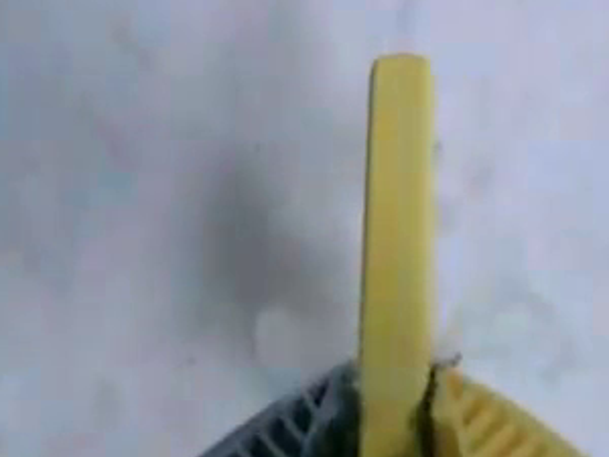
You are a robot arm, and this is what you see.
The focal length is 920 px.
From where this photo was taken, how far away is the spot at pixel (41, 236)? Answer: About 0.162 meters
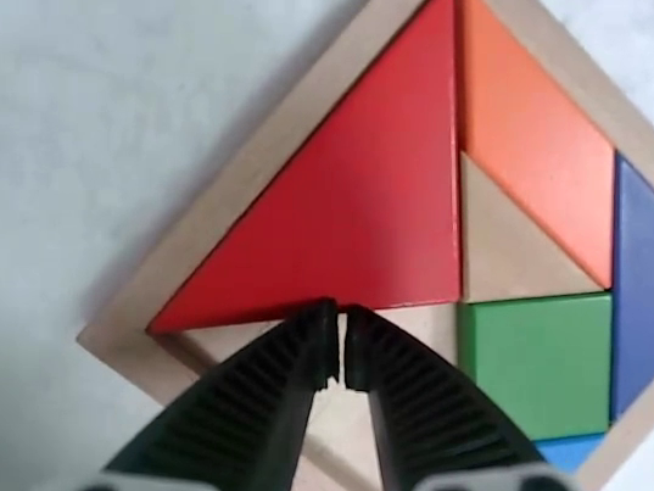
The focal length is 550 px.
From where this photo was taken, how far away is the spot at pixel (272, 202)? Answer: About 0.118 meters
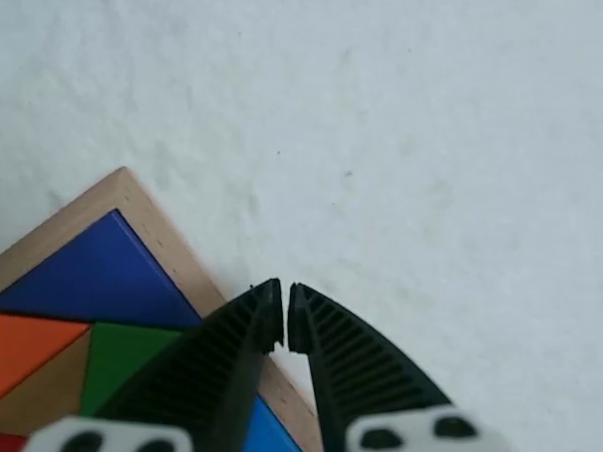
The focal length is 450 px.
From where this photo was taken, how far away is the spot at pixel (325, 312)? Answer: About 0.114 meters
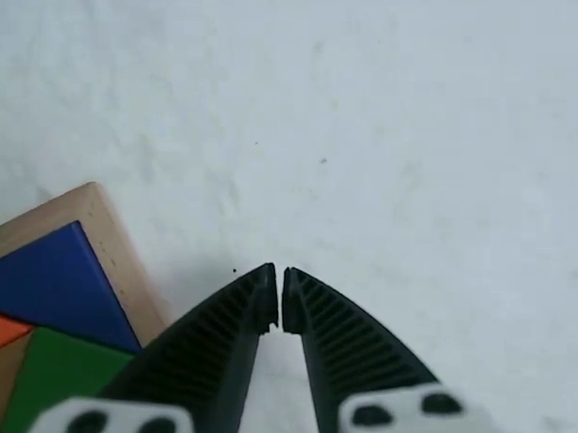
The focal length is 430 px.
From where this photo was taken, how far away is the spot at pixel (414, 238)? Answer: About 0.150 meters
